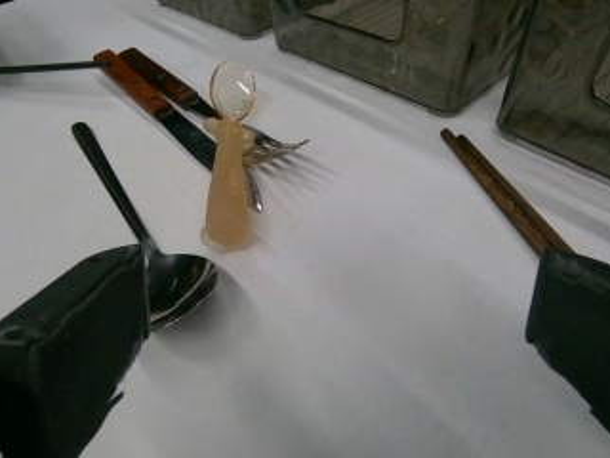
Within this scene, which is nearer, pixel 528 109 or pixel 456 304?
pixel 456 304

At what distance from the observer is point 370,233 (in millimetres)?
176

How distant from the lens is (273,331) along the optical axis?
0.495ft

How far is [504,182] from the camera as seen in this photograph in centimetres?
18.3

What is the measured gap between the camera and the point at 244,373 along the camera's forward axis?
142 mm

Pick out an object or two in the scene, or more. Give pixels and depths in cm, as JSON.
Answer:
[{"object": "black-handled spoon", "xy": [178, 281], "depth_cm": 15.5}]

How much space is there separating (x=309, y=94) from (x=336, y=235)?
0.114m

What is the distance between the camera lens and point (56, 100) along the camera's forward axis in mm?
286

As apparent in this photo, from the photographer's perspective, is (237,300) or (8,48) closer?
(237,300)

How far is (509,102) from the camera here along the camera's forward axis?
7.67 inches

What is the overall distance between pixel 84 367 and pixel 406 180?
0.161 metres

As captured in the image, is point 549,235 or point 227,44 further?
point 227,44

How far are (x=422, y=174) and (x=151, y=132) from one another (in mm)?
157

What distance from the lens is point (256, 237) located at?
18.2cm

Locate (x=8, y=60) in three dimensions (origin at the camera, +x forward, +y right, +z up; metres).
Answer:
(0.343, -0.252, 0.143)

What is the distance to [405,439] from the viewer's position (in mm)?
122

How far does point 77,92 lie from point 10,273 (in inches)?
6.39

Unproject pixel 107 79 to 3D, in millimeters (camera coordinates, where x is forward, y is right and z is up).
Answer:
(297, -143, 109)
